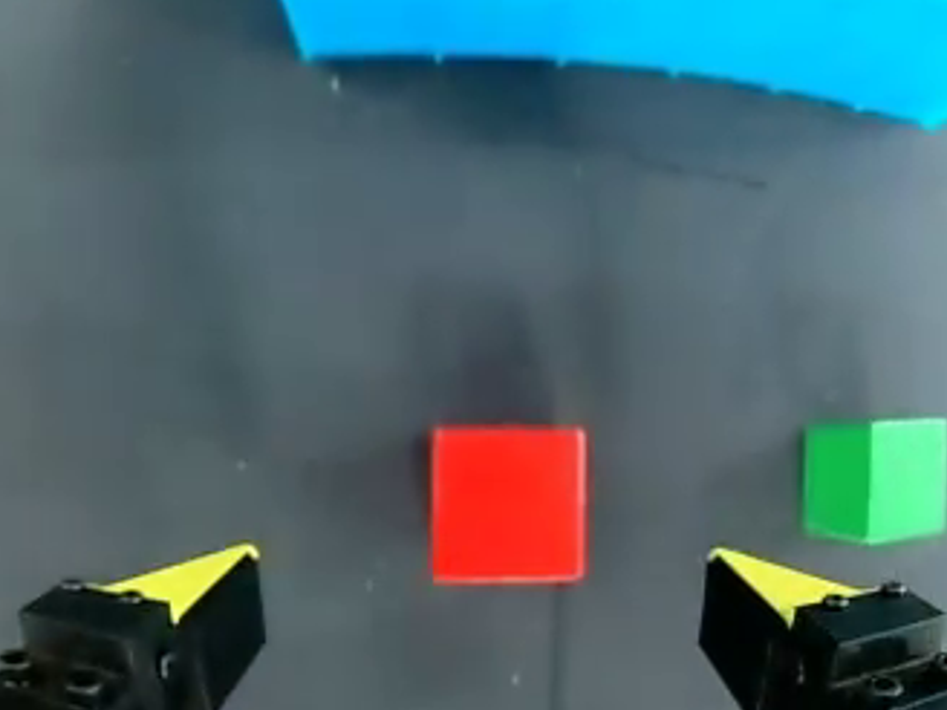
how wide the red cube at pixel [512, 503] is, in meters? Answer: 0.030
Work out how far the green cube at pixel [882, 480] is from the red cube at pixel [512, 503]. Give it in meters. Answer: 0.089
